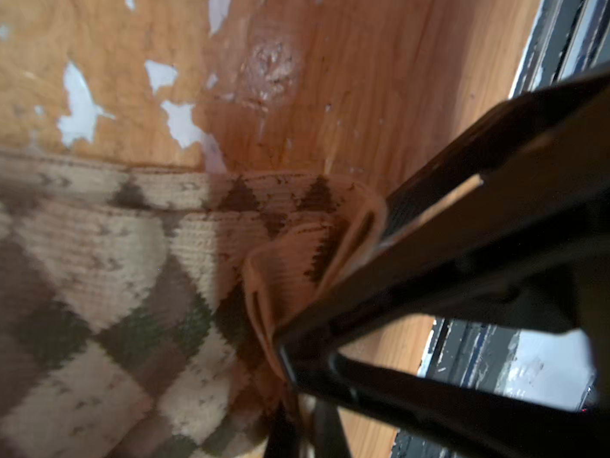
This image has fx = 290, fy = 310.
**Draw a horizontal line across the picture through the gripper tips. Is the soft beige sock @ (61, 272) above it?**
Yes

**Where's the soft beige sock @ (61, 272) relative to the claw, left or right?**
Left

